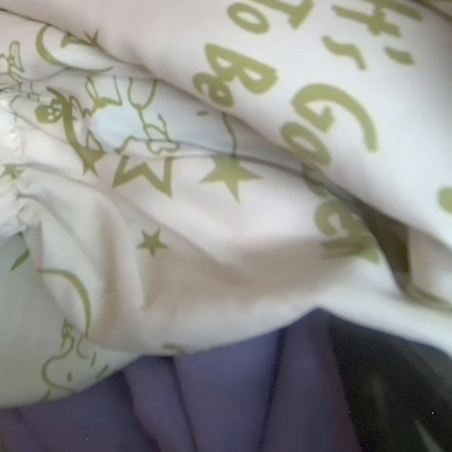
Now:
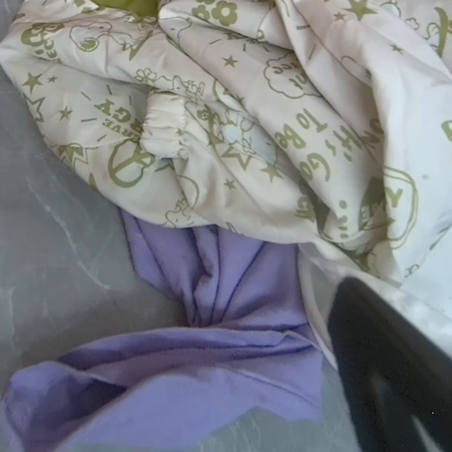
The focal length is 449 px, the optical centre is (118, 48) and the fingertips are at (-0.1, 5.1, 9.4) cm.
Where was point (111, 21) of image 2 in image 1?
out of view
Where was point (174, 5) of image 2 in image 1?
out of view
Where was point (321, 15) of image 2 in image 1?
out of view
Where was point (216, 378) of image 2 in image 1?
out of view
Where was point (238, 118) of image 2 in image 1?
[118, 86]
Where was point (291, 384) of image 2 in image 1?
out of view
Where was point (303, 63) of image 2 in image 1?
out of view
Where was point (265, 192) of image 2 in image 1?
[229, 225]
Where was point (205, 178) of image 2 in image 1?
[94, 251]
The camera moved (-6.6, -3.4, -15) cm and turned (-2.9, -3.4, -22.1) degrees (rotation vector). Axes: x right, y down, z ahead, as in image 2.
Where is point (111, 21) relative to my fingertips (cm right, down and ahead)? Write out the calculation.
Same point in image 1: out of view, so can't triangulate
Depth: about 33.0 cm
Right of the camera = (x - centre x) * depth / focal length = (111 - 118) * 33.0 / 449 = -0.5 cm
Down from the camera = (y - centre y) * depth / focal length = (21 - 48) * 33.0 / 449 = -2.0 cm
From the fingertips = (right, down, depth) - fingertips = (-0.5, -2.0, 33.0) - (-0.1, 5.1, 9.4) = (-0.4, -7.1, 23.6) cm
Would the fingertips close on that exact spot? no
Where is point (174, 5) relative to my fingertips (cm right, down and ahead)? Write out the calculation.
Same point in image 1: out of view, so can't triangulate
Depth: about 30.5 cm
Right of the camera: about 3.8 cm
Down from the camera: about -2.7 cm
From the fingertips = (right, down, depth) - fingertips = (3.8, -2.7, 30.5) - (-0.1, 5.1, 9.4) = (3.9, -7.8, 21.1) cm
Would the fingertips close on that exact spot? no
